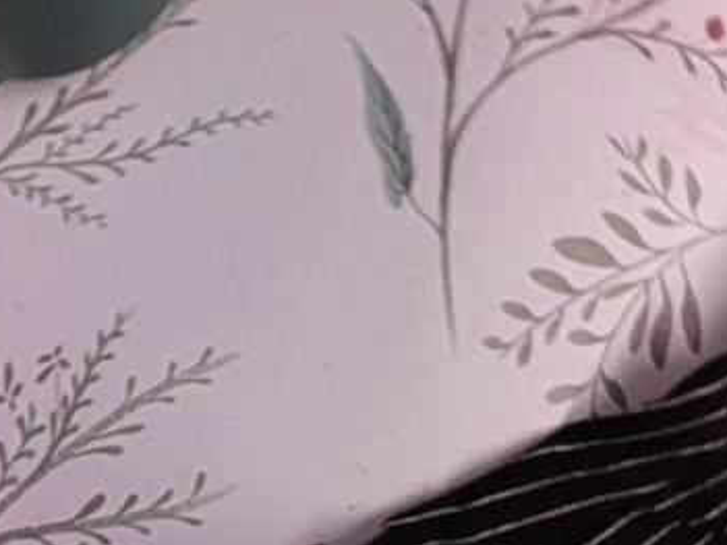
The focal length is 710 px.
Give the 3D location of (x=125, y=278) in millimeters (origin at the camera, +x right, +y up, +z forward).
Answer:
(-36, -1, 102)

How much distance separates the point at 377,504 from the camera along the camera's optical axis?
10.2cm

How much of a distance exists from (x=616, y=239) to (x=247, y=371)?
64 millimetres

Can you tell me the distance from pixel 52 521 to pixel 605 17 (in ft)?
0.42

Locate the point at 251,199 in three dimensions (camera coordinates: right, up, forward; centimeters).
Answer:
(-1.7, 1.1, 10.6)

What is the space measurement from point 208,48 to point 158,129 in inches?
0.62

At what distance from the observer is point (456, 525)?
0.10 meters

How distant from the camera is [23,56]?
9.1 centimetres

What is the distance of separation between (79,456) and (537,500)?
0.07m

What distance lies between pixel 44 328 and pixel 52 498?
0.03 meters

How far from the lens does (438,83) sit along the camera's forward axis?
113 millimetres

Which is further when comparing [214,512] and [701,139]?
[701,139]

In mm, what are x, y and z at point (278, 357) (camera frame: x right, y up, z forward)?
(-13, -13, 103)

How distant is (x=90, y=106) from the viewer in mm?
105

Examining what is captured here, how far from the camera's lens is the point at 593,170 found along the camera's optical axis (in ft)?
0.38

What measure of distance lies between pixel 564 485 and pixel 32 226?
9.1 cm

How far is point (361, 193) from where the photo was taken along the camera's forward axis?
0.11m

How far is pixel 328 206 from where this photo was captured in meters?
0.11

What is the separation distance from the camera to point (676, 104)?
0.393ft
